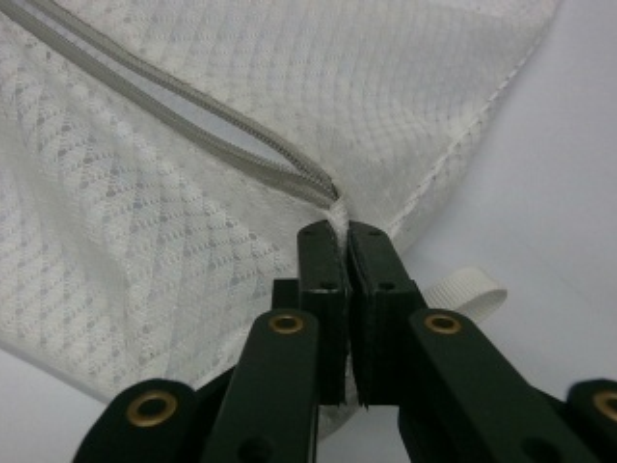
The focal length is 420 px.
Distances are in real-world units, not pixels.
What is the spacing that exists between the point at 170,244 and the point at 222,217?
1.9 centimetres

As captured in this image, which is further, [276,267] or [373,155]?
[373,155]

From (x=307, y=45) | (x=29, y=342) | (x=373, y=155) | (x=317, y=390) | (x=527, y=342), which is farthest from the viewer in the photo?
(x=307, y=45)

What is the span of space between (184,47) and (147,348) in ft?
0.478

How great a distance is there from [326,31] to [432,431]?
19.9 centimetres

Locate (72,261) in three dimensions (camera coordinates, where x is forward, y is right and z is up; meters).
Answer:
(0.119, -0.068, -0.009)

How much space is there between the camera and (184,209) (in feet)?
0.434

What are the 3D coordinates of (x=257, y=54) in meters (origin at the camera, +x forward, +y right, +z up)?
(0.197, -0.024, 0.083)

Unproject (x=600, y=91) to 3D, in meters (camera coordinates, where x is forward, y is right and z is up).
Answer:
(0.225, 0.156, 0.075)

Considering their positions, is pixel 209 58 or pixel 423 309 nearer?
pixel 423 309

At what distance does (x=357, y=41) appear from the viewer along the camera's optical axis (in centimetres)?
21.0

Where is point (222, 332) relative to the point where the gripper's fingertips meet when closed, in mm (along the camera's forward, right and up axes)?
(-3, -30, -20)

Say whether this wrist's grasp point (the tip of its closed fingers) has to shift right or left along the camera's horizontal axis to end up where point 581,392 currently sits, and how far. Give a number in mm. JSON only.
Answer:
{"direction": "right", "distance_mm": 30}

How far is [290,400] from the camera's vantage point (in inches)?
2.13

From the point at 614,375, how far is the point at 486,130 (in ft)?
0.370

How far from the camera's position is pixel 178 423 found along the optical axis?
0.053 meters

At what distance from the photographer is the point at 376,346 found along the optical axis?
0.077 meters

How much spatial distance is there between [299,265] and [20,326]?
74mm

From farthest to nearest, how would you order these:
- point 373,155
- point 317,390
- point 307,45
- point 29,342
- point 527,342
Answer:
point 307,45, point 373,155, point 527,342, point 29,342, point 317,390

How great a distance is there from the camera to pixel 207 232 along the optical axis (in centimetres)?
12.8

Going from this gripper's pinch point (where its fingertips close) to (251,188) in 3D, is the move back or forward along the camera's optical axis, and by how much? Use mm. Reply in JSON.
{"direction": "forward", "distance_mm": 46}

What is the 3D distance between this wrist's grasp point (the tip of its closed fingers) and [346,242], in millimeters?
9

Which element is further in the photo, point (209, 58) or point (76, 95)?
point (209, 58)

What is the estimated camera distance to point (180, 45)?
192 mm

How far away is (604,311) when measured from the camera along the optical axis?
0.157 meters

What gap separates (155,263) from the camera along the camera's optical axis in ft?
0.390

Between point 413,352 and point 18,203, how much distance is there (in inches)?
5.07
